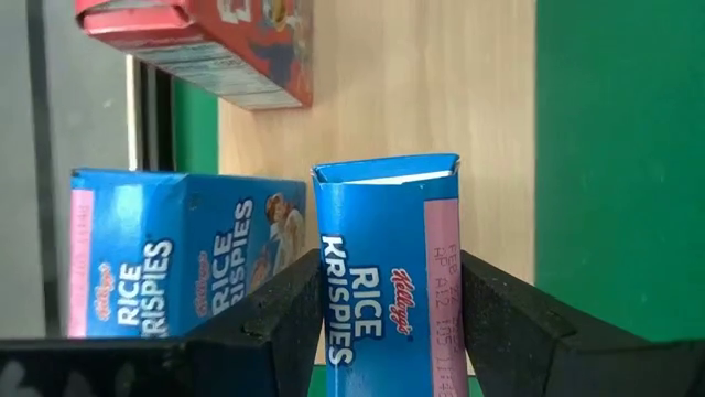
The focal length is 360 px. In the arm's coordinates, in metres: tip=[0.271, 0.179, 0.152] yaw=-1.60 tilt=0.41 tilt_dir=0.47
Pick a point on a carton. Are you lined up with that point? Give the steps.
Carton: pixel (231, 44)
Going straight down, the gripper lands at: (388, 264)
Error right in the picture: about -0.057 m
Error up in the picture: about 0.076 m
Picture right, in the arm's axes = (cos(yaw), sin(yaw)) = (cos(-1.60), sin(-1.60)) = (-0.029, -1.000)
Picture up, in the arm's axes = (-sin(yaw), cos(yaw)) = (1.000, -0.029)
Move = error right * picture right + error up * picture up = -0.057 * (-0.029, -1.000) + 0.076 * (1.000, -0.029) = (0.078, 0.055) m
Goal = tip + move = (0.271, 0.179) + (0.078, 0.055) = (0.349, 0.234) m
Distance to move = sqrt(0.078^2 + 0.055^2) = 0.095 m
Lined up (within 0.02 m)? 0.095 >= 0.02, so no
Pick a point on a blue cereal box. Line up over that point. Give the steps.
Blue cereal box: pixel (386, 197)
Going straight down, the gripper lands at: (388, 264)
Error right in the picture: about 0.002 m
Error up in the picture: about 0.020 m
Picture right, in the arm's axes = (cos(yaw), sin(yaw)) = (cos(-1.60), sin(-1.60)) = (-0.029, -1.000)
Picture up, in the arm's axes = (-sin(yaw), cos(yaw)) = (1.000, -0.029)
Move = error right * picture right + error up * picture up = 0.002 * (-0.029, -1.000) + 0.020 * (1.000, -0.029) = (0.020, -0.003) m
Goal = tip + move = (0.271, 0.179) + (0.020, -0.003) = (0.291, 0.176) m
Distance to move = sqrt(0.020^2 + (-0.003)^2) = 0.02022 m
Already lined up (within 0.02 m)? 0.02022 >= 0.02, so no
